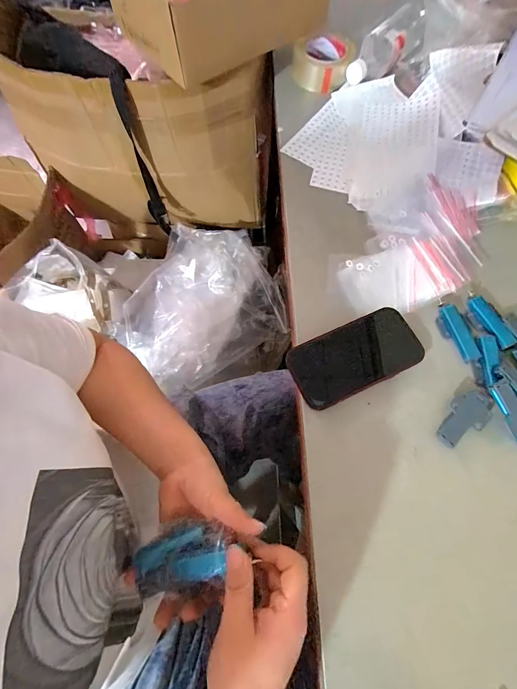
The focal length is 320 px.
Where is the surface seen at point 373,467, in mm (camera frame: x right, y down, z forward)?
(130, 140, 361)

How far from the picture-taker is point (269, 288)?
807 millimetres

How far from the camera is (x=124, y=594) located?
319 mm

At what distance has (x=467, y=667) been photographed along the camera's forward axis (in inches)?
11.64

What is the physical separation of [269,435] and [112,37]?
839 mm

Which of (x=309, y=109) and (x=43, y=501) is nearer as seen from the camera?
(x=43, y=501)

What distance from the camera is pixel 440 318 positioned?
426mm

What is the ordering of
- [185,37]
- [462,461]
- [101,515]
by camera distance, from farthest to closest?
[185,37] → [462,461] → [101,515]

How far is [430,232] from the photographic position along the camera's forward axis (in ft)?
1.548

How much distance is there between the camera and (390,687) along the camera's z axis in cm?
29.5

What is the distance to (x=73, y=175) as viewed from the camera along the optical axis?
75.5 cm

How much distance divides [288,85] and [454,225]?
45.6cm

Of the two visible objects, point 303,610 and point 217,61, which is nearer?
point 303,610

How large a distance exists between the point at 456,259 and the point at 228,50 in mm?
532

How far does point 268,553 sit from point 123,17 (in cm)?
76.6

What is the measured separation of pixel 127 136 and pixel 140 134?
0.033 m

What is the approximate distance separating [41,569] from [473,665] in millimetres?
389

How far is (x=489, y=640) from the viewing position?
301 mm

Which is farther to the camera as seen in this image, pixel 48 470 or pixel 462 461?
pixel 462 461

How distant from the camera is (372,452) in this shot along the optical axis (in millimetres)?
366

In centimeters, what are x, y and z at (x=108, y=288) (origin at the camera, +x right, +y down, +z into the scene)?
(-34.5, -12.9, 73.1)

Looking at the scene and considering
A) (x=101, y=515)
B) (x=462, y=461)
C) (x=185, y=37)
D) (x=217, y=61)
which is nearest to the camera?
(x=101, y=515)

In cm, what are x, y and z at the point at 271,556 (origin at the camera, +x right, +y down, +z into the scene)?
(1.1, 17.9, 26.8)
